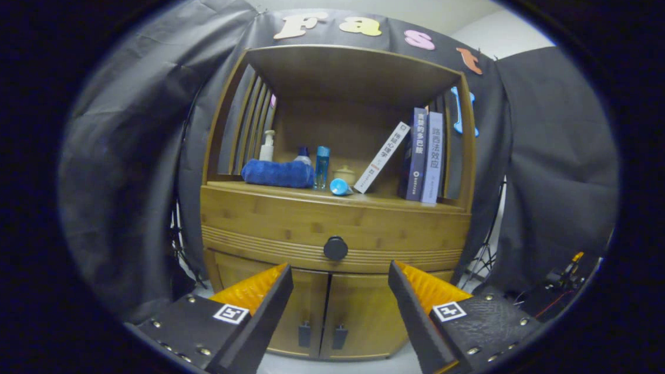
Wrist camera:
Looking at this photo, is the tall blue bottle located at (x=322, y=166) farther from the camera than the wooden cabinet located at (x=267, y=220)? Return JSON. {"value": true}
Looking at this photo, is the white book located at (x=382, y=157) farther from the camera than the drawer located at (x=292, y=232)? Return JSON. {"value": true}
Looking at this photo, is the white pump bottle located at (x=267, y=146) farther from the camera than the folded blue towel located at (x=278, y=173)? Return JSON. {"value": true}
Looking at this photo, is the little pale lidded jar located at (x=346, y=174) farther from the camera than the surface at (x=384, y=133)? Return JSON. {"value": false}
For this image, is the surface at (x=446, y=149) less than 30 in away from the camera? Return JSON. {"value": true}
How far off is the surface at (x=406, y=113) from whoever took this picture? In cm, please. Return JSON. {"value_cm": 66.8}
